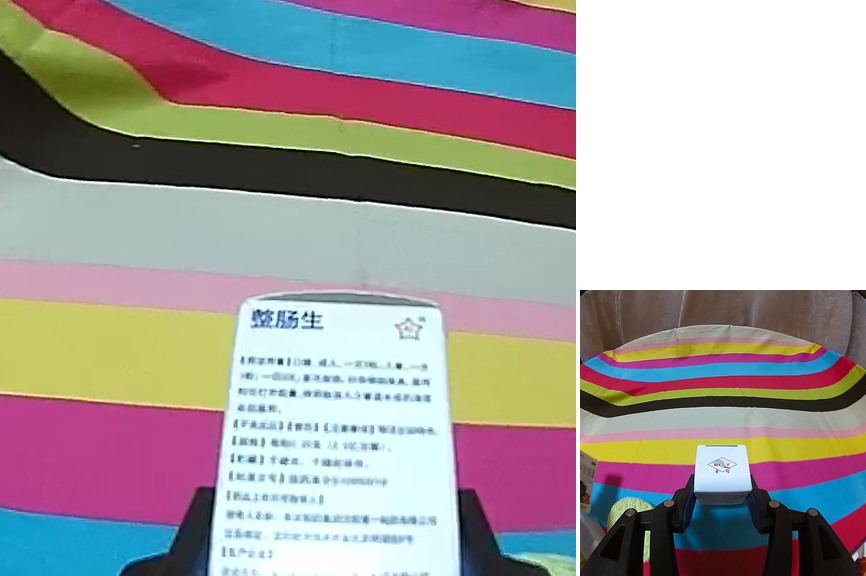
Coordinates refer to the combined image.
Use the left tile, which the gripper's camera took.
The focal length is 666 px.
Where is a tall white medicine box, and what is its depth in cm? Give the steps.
Location: (335, 480)
Edges: (216, 480), (456, 488)
Span in the image = sqrt((456 - 216)**2 + (488 - 480)**2) = 240 px
Actual span ~ 3.8 cm
Depth = focal length * actual span / span in the image = 666 * 3.8 / 240 = 10.5 cm
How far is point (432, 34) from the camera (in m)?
0.447
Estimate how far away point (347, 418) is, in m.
0.110
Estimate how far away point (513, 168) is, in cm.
36.4
